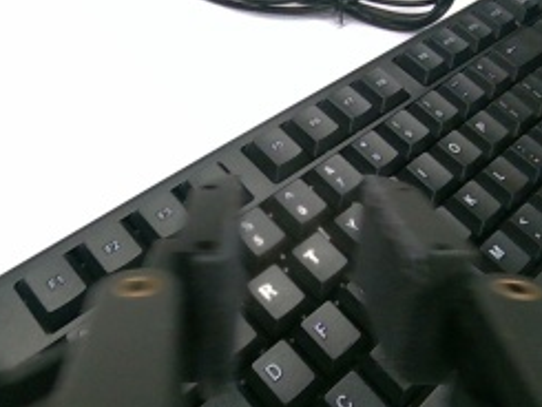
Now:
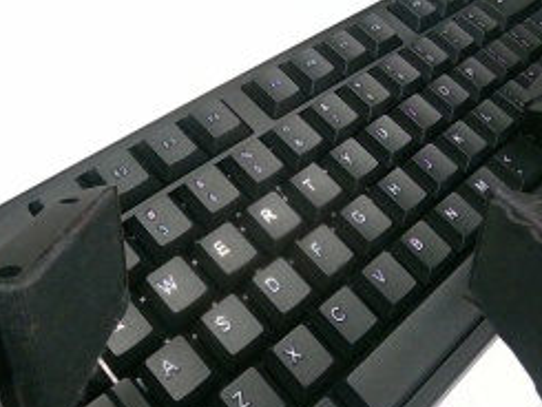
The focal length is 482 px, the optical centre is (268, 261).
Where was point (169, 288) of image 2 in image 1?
hidden
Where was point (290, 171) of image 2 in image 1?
[293, 241]
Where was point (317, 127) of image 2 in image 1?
[321, 192]
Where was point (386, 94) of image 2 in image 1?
[393, 153]
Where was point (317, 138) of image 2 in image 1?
[321, 204]
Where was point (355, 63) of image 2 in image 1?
[360, 120]
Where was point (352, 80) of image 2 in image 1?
[358, 139]
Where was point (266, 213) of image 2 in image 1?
[266, 290]
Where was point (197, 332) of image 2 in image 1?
out of view
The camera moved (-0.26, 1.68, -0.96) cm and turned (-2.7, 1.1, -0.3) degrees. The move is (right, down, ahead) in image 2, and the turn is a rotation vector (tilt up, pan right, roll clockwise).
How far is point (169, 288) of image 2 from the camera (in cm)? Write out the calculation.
Same point in image 1: hidden, so can't triangulate
Estimated depth ≈ 13.5 cm
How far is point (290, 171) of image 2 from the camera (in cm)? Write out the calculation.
Same point in image 1: (293, 241)
Lens distortion: small
With the camera's turn undone = (293, 241) rotated by (2.7, -1.1, 0.3) degrees = (284, 218)
Parallax in y = 218 - 171 = 47 px
Pixels from centre = 218 - 261 = -43 px
Depth = (focal length * move down - pixels from centre * move ahead) / parallax = (482 * 1.68 - (-43) * (-0.96)) / 47 = (809.76 - 41.28) / 47 = 768.48 / 47 = 16.4 cm
